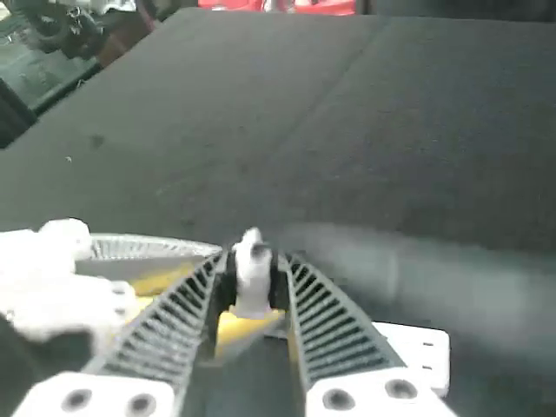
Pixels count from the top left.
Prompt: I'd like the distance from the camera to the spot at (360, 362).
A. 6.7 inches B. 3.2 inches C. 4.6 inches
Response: B. 3.2 inches

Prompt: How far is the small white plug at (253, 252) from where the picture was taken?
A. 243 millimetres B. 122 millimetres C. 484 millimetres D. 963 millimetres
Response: B. 122 millimetres

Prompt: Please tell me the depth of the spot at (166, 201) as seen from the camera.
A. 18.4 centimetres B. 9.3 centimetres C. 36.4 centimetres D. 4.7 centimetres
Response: C. 36.4 centimetres

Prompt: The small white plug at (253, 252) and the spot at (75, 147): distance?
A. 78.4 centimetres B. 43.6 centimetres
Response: B. 43.6 centimetres

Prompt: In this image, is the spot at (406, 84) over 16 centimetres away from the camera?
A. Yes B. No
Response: A. Yes

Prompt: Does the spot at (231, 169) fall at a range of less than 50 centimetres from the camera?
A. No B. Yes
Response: B. Yes

